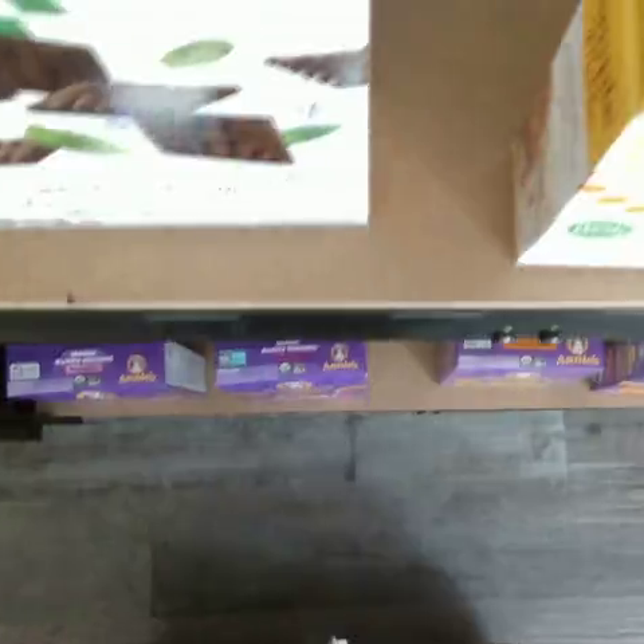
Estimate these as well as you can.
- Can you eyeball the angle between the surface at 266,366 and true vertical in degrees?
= 89
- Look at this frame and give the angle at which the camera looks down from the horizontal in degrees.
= 82
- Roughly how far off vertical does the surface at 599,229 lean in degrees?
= 1
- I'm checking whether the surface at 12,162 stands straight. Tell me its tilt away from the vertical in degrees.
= 1
